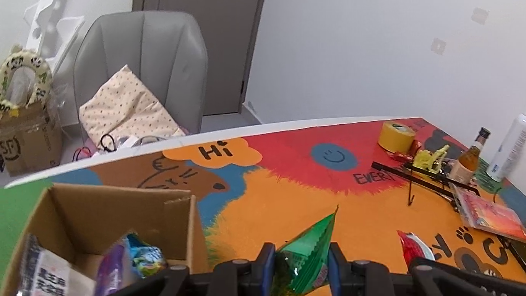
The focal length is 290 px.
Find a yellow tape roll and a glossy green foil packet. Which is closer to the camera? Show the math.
Yellow tape roll: pixel (396, 137), depth ≈ 60.1 cm
Glossy green foil packet: pixel (301, 261), depth ≈ 13.1 cm
Depths: 13.1 < 60.1
Closer to the camera: glossy green foil packet
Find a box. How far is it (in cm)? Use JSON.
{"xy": [76, 222], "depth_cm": 21.4}
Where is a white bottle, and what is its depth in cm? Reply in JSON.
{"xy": [507, 155], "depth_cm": 62.8}
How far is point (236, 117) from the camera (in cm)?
209.9
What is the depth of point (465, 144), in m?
0.84
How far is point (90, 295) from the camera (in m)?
0.17
